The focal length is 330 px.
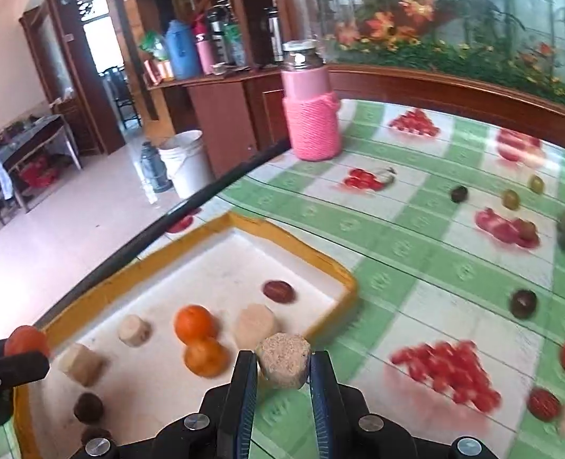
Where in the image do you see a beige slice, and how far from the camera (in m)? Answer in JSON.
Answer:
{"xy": [283, 361], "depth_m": 0.118}

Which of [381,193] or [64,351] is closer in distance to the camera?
[64,351]

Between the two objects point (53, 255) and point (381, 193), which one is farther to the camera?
point (53, 255)

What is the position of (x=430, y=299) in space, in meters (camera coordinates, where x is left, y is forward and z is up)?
(-0.131, 0.261, -0.058)

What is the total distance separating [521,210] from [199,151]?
1789 millimetres

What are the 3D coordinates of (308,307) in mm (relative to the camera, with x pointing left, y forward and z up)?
(-23, 274, -67)

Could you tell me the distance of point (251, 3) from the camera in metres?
1.289

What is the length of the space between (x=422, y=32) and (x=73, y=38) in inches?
135.81

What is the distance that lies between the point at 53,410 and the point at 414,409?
314 millimetres

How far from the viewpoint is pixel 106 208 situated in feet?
7.330

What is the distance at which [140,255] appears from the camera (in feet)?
1.238

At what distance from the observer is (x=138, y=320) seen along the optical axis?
27.1cm

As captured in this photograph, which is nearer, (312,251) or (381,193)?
(312,251)

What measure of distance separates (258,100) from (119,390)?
4.677ft

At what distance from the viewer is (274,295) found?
28.2 cm

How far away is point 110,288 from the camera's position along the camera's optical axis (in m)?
0.293

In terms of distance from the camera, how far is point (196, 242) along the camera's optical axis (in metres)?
0.347

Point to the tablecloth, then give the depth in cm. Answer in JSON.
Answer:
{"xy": [414, 294], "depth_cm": 26.9}

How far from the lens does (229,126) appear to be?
5.274 ft
